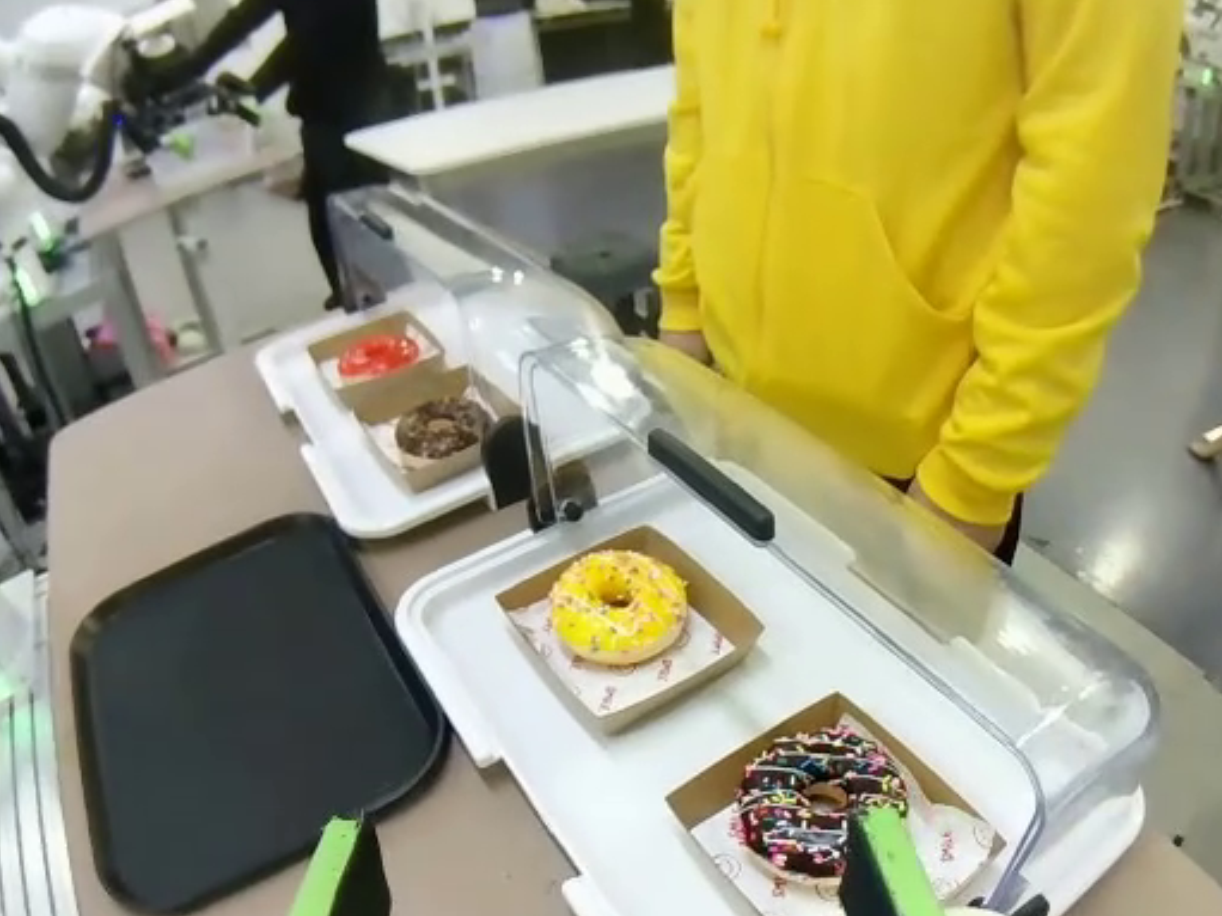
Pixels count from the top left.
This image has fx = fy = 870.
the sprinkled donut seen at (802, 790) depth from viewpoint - 17.8 inches.
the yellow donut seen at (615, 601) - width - 3.6 inches.
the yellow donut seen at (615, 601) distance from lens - 23.8 inches.
